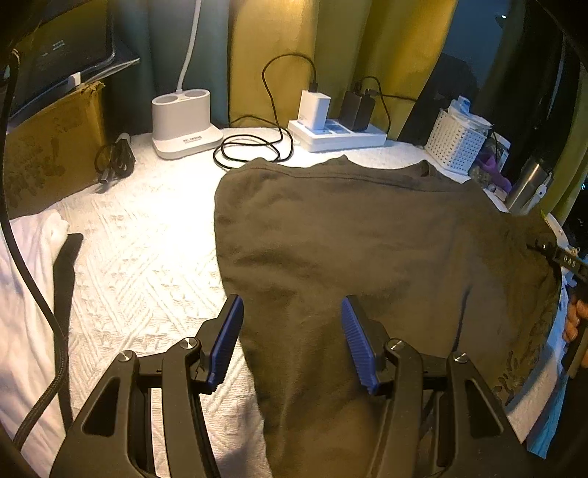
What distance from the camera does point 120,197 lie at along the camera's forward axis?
0.651 feet

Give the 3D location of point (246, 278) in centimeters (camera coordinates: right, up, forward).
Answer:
(-3.3, -2.6, 16.1)

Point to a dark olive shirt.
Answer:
[349,235]

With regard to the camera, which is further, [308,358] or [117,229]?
[117,229]

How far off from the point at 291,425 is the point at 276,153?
30.7cm

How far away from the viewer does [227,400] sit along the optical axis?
11.1 cm

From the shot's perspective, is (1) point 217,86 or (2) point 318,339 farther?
(1) point 217,86

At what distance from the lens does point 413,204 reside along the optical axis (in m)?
0.264

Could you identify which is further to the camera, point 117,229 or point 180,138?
point 180,138

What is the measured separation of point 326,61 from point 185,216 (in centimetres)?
31.4

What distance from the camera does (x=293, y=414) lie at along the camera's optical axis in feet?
0.326

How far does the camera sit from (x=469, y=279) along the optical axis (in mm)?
198

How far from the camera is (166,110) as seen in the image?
23.7cm

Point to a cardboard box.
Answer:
(48, 147)

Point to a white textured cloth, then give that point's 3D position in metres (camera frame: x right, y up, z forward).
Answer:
(147, 250), at (-0.125, -0.007, 0.167)

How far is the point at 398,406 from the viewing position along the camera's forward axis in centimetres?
4.6

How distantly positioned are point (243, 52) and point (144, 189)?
23.8 centimetres

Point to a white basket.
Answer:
(456, 143)

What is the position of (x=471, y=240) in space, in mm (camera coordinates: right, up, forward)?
(251, 3, 241)

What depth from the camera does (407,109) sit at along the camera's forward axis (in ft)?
1.151

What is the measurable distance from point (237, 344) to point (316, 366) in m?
0.055
